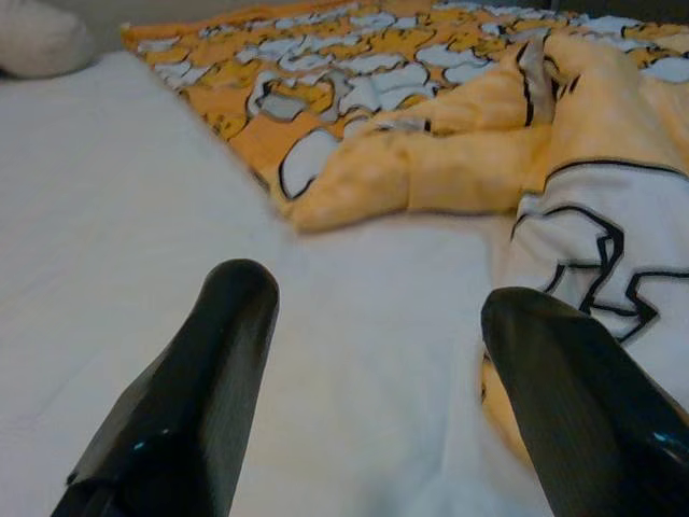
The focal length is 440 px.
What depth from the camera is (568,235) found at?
0.922 feet

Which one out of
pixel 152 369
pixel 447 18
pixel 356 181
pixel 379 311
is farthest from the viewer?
pixel 447 18

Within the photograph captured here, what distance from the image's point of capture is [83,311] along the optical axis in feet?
1.086

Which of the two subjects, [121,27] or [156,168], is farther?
[121,27]

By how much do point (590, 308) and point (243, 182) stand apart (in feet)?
1.128

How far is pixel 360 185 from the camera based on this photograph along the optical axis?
1.201 feet

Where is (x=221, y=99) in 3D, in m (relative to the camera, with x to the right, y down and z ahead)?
(-0.183, -0.234, 0.643)

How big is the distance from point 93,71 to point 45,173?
1.619ft

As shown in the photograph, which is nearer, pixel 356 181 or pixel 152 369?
pixel 152 369

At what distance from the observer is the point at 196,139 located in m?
0.566

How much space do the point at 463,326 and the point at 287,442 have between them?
0.133 m

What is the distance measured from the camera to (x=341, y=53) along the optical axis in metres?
0.806

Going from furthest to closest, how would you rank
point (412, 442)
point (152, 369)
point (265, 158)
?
point (265, 158), point (412, 442), point (152, 369)

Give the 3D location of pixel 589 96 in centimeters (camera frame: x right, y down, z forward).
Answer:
(17.7, -11.7, 31.2)

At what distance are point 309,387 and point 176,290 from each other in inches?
5.67

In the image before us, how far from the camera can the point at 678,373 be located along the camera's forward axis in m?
0.233

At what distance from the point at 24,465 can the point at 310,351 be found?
16.9 centimetres

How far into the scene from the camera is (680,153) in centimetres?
32.5

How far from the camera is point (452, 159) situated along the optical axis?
1.170 ft

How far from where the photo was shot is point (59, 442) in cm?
24.8

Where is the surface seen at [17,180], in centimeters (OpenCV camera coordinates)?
(-39.2, -9.3, 52.1)

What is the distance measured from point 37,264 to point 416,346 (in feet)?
1.105

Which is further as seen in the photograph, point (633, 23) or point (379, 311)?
point (633, 23)
